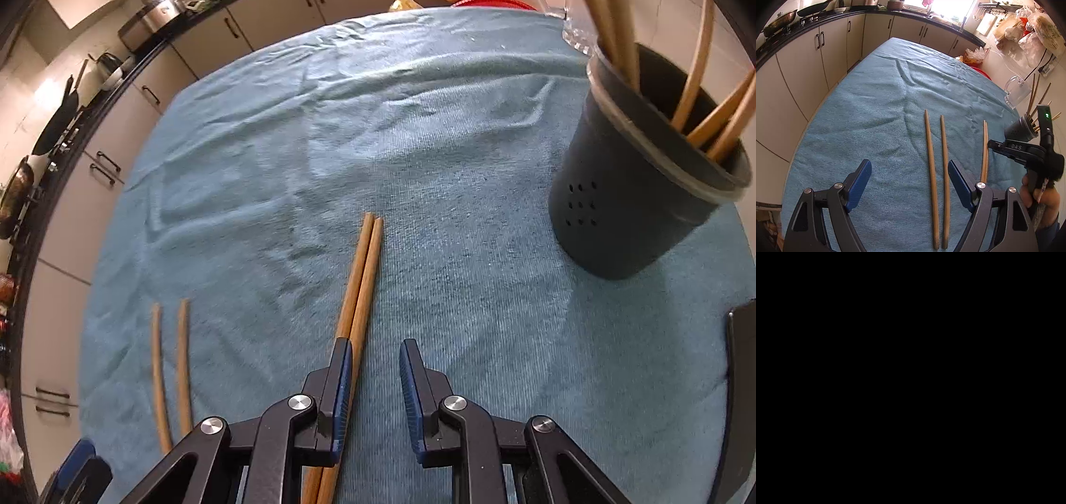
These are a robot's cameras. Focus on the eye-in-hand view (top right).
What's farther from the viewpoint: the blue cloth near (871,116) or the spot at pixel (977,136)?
Looking at the blue cloth near (871,116) and the spot at pixel (977,136), the one further back is the spot at pixel (977,136).
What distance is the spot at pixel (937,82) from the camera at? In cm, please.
The spot at pixel (937,82) appears at a camera distance of 29.4 cm.
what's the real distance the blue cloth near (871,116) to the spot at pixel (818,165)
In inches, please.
The spot at pixel (818,165) lies at a distance from the blue cloth near (871,116) of about 4.5 in.
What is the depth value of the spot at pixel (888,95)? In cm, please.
From the viewpoint of this photo, the spot at pixel (888,95) is 22.1 cm away.
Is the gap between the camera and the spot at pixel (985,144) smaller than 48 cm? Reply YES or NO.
YES.
